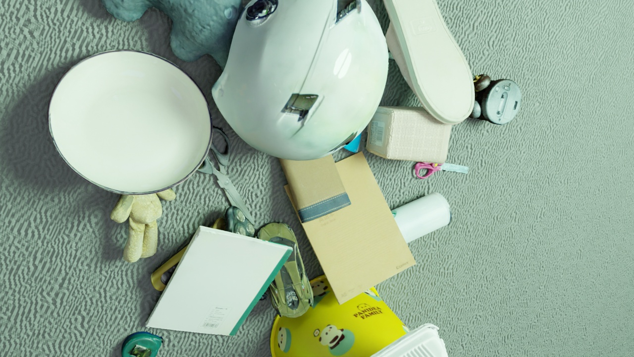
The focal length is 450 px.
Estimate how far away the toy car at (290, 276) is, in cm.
73.6
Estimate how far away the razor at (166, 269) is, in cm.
67.9
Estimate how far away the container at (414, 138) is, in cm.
75.8
